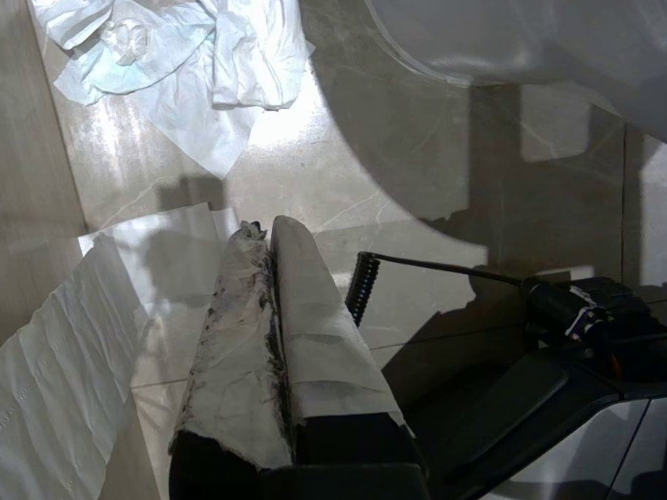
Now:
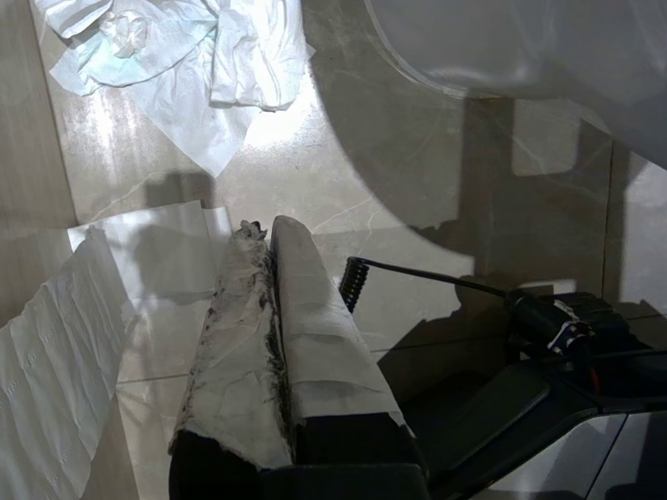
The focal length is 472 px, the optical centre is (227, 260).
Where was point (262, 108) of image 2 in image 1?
[265, 107]
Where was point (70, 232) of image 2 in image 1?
[80, 240]
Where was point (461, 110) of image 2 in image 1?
[466, 98]
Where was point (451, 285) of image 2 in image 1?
[464, 276]
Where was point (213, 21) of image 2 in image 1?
[212, 24]
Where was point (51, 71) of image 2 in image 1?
[55, 83]
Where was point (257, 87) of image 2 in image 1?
[259, 86]
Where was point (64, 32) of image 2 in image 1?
[66, 44]
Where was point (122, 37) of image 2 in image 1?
[123, 45]
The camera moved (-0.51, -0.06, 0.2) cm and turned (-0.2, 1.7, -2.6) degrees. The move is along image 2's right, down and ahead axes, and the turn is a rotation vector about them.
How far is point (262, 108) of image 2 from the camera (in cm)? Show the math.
Same point in image 1: (265, 107)
Lens distortion: small
With the camera's turn undone = (265, 107) rotated by (0.2, -1.7, 2.6) degrees = (258, 107)
Disparity in x = 258 - 262 = -4 px, too small to triangulate
Depth by eye ≈ 55.1 cm
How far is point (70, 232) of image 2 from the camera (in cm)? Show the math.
Same point in image 1: (80, 240)
Lens distortion: small
With the camera's turn undone = (80, 240) rotated by (0.2, -1.7, 2.6) degrees = (66, 231)
Disparity in x = 66 - 70 = -4 px, too small to triangulate
Depth by eye ≈ 57.7 cm
